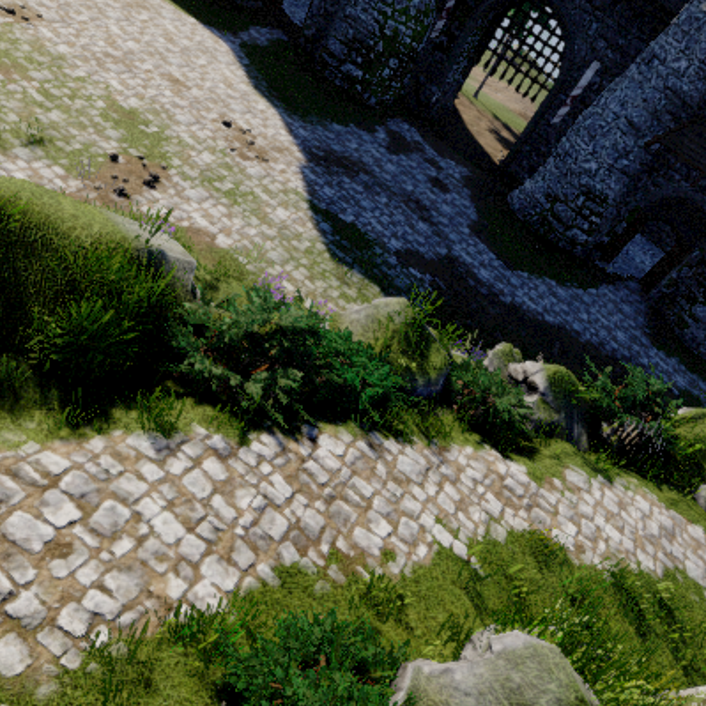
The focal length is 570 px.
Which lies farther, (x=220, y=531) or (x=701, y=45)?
(x=701, y=45)

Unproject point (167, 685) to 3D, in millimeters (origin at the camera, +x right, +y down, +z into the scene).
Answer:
(-1626, 2915, 4662)

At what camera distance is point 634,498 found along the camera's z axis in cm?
1108

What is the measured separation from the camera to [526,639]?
5.45m

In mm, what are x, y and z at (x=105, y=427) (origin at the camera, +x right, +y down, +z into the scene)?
(-2890, 892, 6470)

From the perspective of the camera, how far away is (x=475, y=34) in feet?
96.2

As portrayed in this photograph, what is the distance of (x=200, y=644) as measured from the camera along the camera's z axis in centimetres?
492

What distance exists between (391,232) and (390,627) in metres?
14.4

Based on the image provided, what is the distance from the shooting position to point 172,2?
2429 centimetres

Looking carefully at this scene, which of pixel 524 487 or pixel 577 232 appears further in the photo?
pixel 577 232

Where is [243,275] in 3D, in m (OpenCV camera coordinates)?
(-2.67, -1.81, 13.85)

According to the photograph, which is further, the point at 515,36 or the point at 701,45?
the point at 515,36

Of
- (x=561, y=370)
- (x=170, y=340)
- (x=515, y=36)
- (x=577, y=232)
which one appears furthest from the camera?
(x=515, y=36)

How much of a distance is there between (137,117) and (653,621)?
57.2ft

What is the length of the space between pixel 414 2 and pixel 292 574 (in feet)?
82.9

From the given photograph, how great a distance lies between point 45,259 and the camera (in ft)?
22.8

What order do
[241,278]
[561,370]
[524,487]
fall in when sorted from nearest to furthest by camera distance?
[524,487], [561,370], [241,278]

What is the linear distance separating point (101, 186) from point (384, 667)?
12.7 meters

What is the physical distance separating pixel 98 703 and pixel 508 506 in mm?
6811

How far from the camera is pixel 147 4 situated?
2268cm

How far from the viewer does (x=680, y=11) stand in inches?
874

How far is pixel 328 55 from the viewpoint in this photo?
2685cm

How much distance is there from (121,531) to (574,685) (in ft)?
15.1
